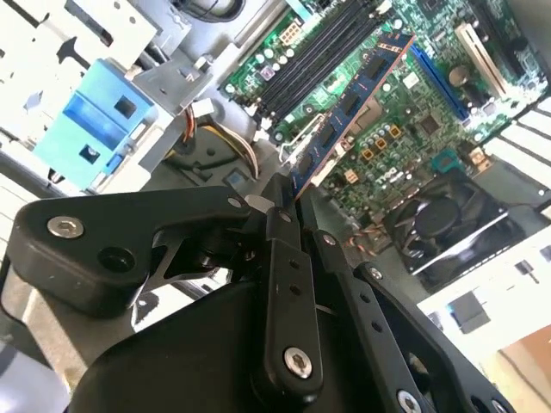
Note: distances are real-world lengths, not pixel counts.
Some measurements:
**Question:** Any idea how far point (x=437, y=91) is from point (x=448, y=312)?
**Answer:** It comes to 30 centimetres.

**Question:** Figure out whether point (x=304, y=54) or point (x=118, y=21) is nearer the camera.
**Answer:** Point (x=118, y=21), I think.

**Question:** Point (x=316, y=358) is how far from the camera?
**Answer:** It's 7 centimetres away.

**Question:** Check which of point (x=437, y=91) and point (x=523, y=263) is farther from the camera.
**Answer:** Point (x=523, y=263).

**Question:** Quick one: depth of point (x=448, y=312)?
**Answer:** It's 47 centimetres away.

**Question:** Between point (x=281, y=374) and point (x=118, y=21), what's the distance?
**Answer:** ~21 centimetres

